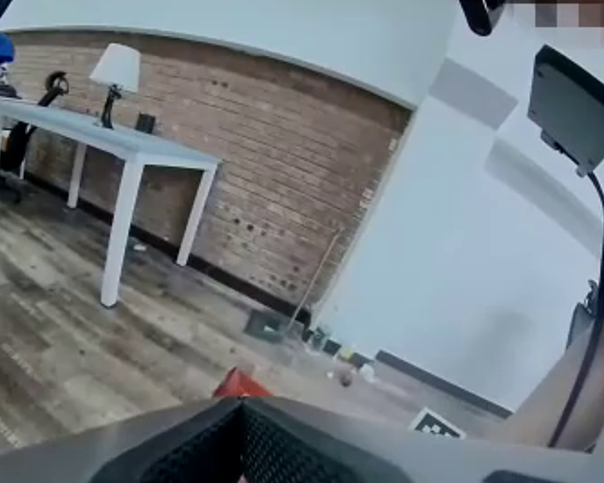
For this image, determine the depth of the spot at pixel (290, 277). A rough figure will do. ~6 feet
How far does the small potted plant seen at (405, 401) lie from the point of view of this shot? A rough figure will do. not in frame
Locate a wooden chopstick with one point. no wooden chopstick in view
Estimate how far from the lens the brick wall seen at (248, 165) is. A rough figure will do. ~5 feet
